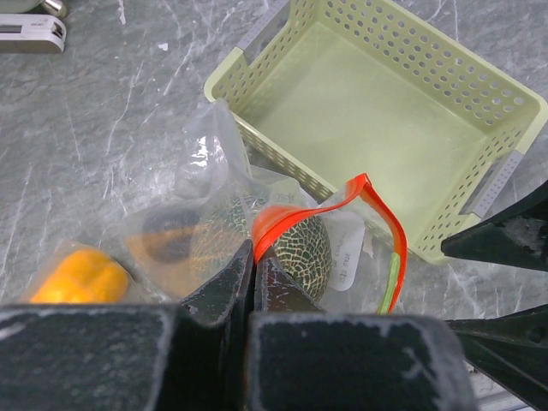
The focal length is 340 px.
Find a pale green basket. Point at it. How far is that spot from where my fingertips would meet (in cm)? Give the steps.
Where the fingertips would meet: pixel (276, 250), depth ≈ 14.9 cm
Pale green basket: pixel (354, 89), depth ≈ 42.4 cm
Ahead = object depth − fingertip depth = 42.4 − 14.9 = 27.5 cm
Right of the fingertips ≈ 10.2 cm
Down from the fingertips ≈ -16.9 cm
Distance = √(ahead² + right² + down²) = √(27.5² + 10.2² + (-16.9)²) = 33.9 cm
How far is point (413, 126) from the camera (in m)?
0.415
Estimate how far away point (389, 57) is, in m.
0.415
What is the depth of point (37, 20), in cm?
41.2
